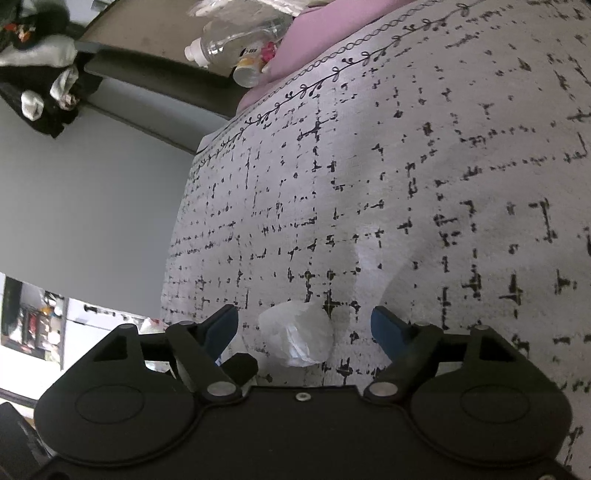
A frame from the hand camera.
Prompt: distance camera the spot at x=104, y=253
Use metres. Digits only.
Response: 1.024

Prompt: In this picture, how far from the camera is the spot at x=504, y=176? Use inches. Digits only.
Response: 4.2

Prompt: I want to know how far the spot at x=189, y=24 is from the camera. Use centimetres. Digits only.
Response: 46.6

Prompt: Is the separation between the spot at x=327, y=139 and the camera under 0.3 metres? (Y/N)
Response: Y

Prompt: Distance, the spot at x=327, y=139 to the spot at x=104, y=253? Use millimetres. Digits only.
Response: 1238

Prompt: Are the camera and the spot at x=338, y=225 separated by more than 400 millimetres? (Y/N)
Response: N

